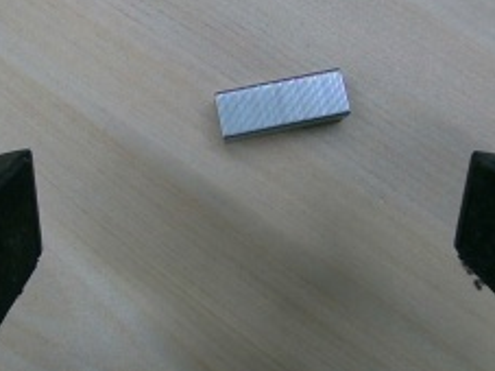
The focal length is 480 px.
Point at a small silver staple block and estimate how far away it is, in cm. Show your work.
Location: (275, 105)
Edges: (218, 117), (345, 93)
Size in pixels = sqrt((345 - 218)^2 + (117 - 93)^2) = 129 px
Physical size: about 3.3 cm
Distance from the camera = focal length * physical size / size in pixels = 480 * 3.3 / 129 = 12.3 cm
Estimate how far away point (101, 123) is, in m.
0.136
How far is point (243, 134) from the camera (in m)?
0.125
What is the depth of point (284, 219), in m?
0.130
